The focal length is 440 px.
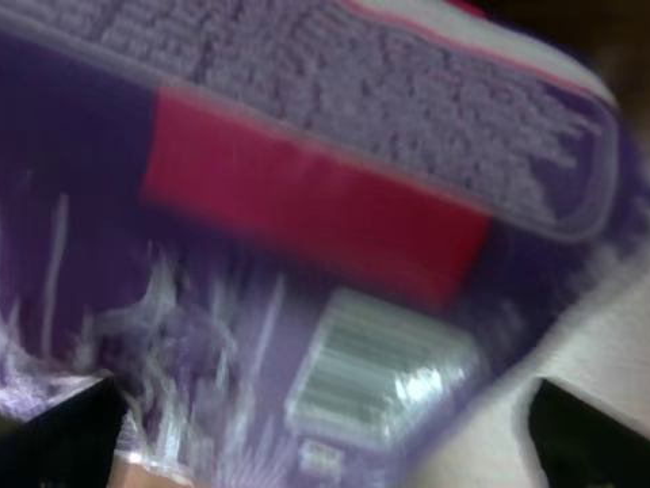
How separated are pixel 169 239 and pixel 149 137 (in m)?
0.015

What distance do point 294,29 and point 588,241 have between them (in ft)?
0.151

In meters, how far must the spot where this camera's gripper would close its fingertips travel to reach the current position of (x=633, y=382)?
0.088

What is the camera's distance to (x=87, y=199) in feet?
0.199

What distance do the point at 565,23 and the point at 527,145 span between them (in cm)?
3.1

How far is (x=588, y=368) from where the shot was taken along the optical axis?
0.119m

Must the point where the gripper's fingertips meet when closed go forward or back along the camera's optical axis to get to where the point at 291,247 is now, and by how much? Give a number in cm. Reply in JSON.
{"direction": "back", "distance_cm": 3.5}

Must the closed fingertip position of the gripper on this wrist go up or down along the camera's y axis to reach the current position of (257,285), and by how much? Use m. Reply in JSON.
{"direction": "up", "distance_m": 0.028}

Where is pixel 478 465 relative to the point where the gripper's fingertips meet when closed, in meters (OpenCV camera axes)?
(0.062, 0.054, 0.078)

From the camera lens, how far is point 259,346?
0.238 ft

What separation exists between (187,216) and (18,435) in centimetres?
4.5

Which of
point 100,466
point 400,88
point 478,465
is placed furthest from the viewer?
point 478,465

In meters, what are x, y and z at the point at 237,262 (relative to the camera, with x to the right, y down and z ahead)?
(-0.013, 0.003, 0.063)

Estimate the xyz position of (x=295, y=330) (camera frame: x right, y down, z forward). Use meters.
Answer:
(-0.005, 0.013, 0.069)

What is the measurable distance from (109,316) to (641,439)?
0.283ft

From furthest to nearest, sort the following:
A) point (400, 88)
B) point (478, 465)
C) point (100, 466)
point (478, 465), point (100, 466), point (400, 88)

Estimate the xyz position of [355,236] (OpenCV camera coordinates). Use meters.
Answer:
(0.004, -0.001, 0.058)

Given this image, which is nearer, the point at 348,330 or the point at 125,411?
the point at 348,330

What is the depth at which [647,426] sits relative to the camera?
0.417 ft

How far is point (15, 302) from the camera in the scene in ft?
0.235

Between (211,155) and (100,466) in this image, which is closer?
(211,155)

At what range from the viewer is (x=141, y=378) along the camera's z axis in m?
0.084

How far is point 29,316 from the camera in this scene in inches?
2.88

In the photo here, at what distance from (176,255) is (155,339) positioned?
21 mm

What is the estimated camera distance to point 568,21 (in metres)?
0.070

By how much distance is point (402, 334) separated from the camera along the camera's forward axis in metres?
0.067
